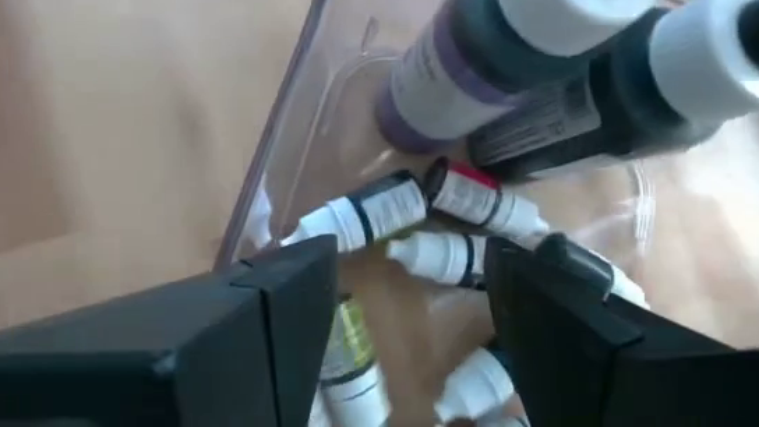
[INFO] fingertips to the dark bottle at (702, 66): 7 cm
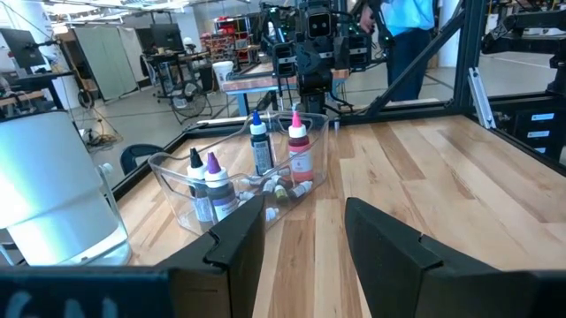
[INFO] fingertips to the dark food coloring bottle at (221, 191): 27 cm
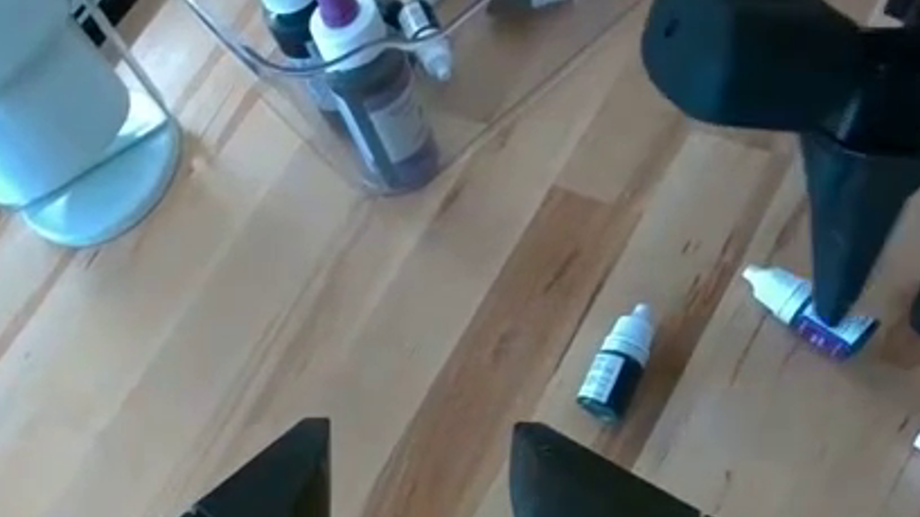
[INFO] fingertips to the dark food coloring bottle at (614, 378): 19 cm
